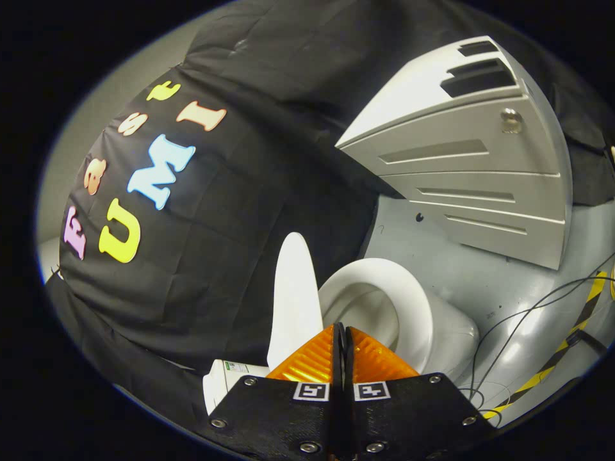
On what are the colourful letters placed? On the black cloth
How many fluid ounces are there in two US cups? 16 fluid ounces
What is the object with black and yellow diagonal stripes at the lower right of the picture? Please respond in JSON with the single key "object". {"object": "striped hazard tape"}
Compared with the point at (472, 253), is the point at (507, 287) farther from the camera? no
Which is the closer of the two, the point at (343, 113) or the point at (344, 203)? That's the point at (343, 113).
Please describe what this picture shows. A wide-angle view from a gripper with orange fingers shows a miniature toilet and a slatted, light-coloured object on a grey surface, beside black cloth decorated with colourful letters.
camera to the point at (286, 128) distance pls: Somewhere near 100.6 cm.
